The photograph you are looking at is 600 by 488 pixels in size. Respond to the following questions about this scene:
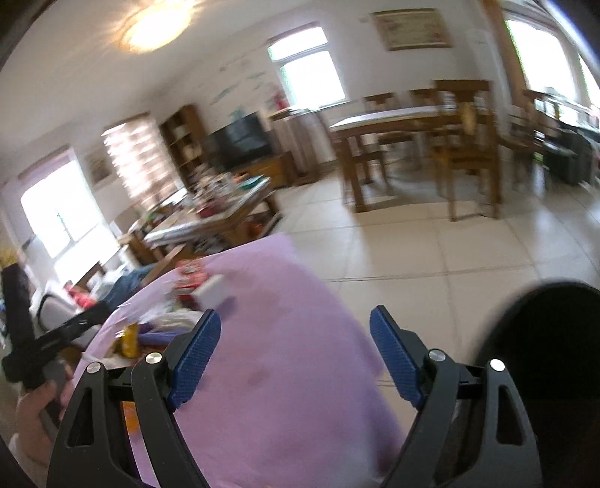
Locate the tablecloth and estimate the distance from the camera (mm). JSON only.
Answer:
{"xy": [281, 356], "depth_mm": 216}

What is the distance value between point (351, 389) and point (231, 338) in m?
0.16

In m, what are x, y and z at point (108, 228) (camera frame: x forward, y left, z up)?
(2.893, 3.067, 0.395)

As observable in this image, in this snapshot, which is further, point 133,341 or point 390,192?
point 390,192

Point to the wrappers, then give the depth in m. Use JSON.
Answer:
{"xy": [149, 326], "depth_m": 0.292}

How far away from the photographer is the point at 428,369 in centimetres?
6.8

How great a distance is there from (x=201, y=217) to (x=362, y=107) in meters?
2.54

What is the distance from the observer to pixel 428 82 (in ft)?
6.76

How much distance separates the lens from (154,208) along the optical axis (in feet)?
11.12

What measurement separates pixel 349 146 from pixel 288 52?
2294 millimetres

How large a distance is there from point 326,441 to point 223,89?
4.35m

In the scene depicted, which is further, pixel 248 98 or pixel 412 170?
pixel 248 98

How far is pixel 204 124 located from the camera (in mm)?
3642

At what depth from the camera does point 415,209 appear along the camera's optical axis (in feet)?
5.53

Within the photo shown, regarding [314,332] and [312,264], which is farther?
[312,264]

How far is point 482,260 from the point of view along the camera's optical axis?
1017 mm

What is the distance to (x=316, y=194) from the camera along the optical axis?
106.04 inches

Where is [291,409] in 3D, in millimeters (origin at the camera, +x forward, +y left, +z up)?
(163, 3, -131)

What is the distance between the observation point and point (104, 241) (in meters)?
2.84
